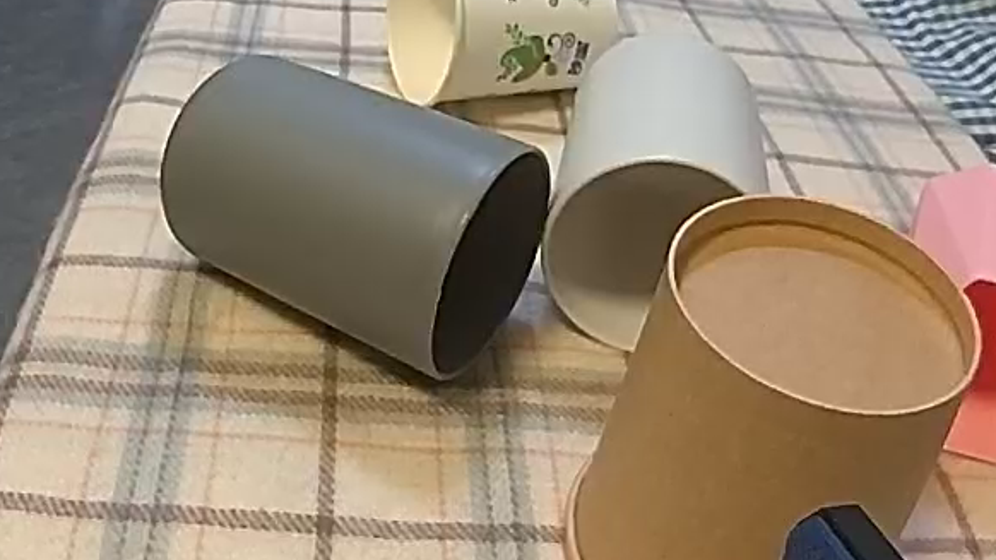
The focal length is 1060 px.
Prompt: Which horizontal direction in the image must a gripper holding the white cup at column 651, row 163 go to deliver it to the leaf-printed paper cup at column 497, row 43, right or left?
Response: left

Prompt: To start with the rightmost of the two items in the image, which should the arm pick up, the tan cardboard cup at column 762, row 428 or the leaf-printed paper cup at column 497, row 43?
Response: the tan cardboard cup

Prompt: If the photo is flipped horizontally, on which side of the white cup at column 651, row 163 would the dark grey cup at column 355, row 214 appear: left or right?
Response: right

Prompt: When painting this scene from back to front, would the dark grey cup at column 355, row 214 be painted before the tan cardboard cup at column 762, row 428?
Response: yes

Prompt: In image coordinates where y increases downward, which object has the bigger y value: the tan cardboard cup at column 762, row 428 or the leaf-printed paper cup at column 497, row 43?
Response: the tan cardboard cup

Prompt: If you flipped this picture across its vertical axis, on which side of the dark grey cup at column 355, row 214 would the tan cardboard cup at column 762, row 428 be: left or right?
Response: left

